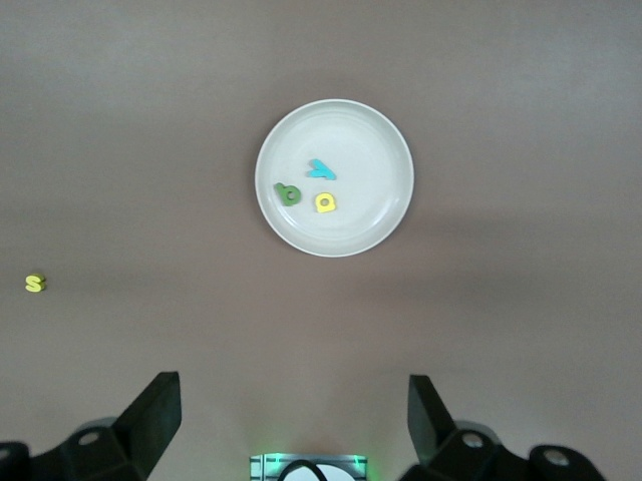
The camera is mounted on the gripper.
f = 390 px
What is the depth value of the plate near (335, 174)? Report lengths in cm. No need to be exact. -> 50 cm
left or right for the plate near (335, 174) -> right
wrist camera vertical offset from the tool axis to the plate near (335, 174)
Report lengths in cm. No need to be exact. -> up: 11 cm
